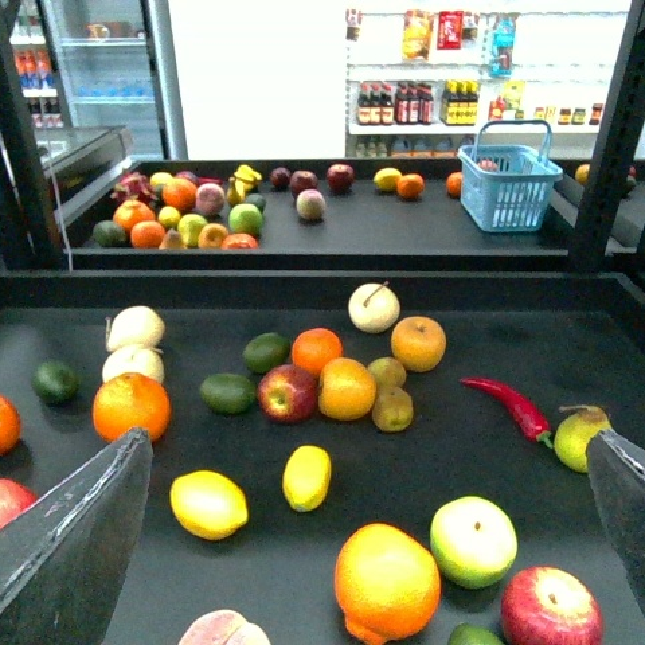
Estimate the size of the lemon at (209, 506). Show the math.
Real size ≈ 7.7 cm
Endpoints: (197, 470), (220, 539)
Size in pixels = √((220 − 197)² + (539 − 470)²) = 73 px
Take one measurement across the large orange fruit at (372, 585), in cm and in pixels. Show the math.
Real size ≈ 9.4 cm
Endpoints: (336, 598), (435, 565)
Size in pixels = √((435 − 336)² + (598 − 565)²) = 104 px
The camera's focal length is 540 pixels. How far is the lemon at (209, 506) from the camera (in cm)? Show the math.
Distance from the camera = focal length × real size ÷ size in pixels = 540 × 7.7 ÷ 73 = 57.0 cm
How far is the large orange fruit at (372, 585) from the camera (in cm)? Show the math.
Distance from the camera = focal length × real size ÷ size in pixels = 540 × 9.4 ÷ 104 = 48.8 cm
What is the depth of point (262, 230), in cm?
135.7
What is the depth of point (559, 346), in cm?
89.3
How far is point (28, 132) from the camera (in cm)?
92.1
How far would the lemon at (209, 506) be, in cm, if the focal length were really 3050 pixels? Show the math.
Distance from the camera = focal length × real size ÷ size in pixels = 3050 × 7.7 ÷ 73 = 321.7 cm
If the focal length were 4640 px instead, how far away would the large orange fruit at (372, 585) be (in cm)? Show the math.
Distance from the camera = focal length × real size ÷ size in pixels = 4640 × 9.4 ÷ 104 = 419.4 cm
